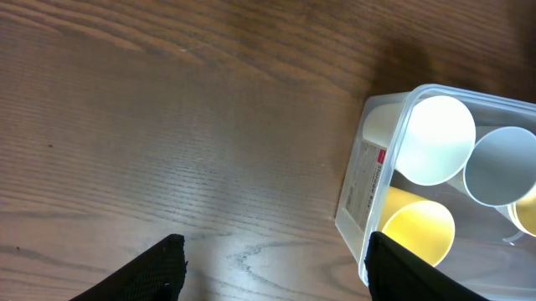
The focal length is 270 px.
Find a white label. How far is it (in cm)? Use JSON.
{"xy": [367, 166], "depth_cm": 26.3}
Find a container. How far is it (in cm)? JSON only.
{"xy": [488, 262], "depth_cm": 38.2}
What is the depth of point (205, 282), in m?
0.329
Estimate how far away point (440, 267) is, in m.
0.371
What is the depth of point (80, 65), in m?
0.261
